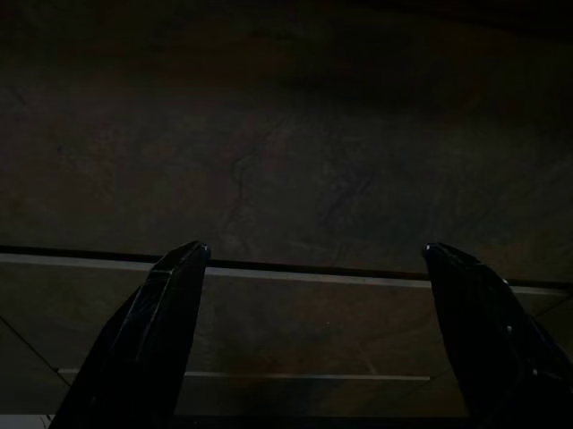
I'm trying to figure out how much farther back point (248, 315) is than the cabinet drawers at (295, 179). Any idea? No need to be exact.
around 5 in
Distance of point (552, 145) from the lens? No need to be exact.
around 7 in
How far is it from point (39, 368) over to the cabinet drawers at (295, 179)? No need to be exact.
around 15 in
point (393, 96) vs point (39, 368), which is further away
point (39, 368)
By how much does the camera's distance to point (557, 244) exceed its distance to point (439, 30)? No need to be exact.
around 4 in
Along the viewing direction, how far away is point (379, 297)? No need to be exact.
around 12 in
